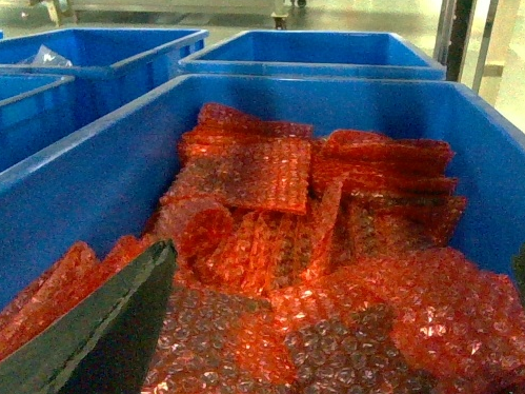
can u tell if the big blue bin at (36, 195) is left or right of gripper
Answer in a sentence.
To line up with the big blue bin at (36, 195), the gripper must shift left.
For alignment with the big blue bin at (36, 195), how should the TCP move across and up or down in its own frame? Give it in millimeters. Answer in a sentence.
Aligning the claw with the big blue bin at (36, 195) in the gripper's own frame takes 181 mm to the left and 85 mm down.
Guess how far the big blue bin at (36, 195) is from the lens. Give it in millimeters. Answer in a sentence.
Looking through the camera, the big blue bin at (36, 195) is about 267 mm away.
